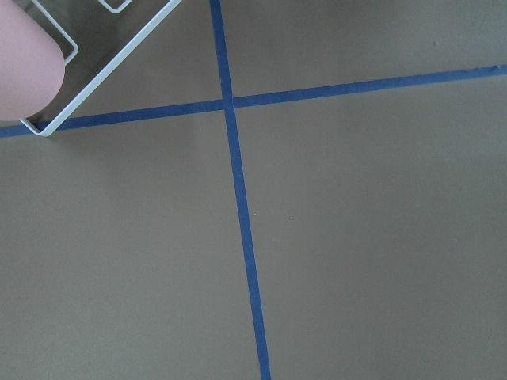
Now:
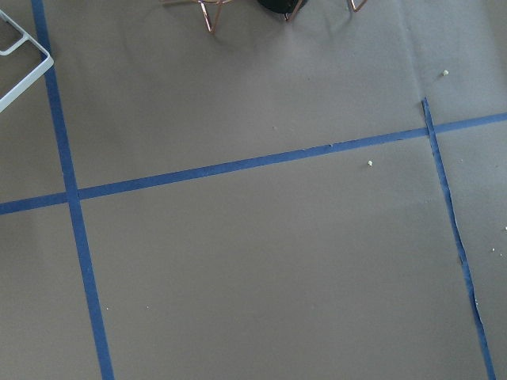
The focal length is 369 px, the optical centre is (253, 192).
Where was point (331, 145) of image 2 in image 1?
[498, 66]
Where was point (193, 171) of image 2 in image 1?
[345, 86]
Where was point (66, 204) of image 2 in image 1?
[222, 111]
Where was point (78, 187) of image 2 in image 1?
[234, 95]
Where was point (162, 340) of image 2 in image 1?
[302, 251]
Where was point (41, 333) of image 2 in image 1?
[196, 229]
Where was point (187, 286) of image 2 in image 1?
[330, 202]
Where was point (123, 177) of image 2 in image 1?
[276, 88]
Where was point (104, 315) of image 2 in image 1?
[251, 220]
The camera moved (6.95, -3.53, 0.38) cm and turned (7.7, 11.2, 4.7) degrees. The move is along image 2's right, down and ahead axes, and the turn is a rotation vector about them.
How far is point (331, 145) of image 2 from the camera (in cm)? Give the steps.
Same point in image 1: (498, 66)
Lens distortion: small
Without the rotation = (498, 66) rotated by (-7.7, -11.2, -4.7) degrees = (391, 114)
Disparity in x = 391 - 331 = 60 px
Pixels from centre = 391 - 253 = 138 px
Depth = (focal length * move right - pixels from centre * move ahead) / disparity = (369 * 6.95 - 138 * 0.38) / 60 = (2564.55 - 52.44) / 60 = 2512.11 / 60 = 41.9 cm
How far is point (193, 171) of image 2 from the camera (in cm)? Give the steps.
Same point in image 1: (345, 86)
Lens distortion: small
Without the rotation = (345, 86) rotated by (-7.7, -11.2, -4.7) degrees = (263, 136)
Disparity in x = 263 - 193 = 70 px
Pixels from centre = 263 - 253 = 10 px
Depth = (focal length * move right - pixels from centre * move ahead) / disparity = (369 * 6.95 - 10 * 0.38) / 70 = (2564.55 - 3.8) / 70 = 2560.75 / 70 = 36.6 cm
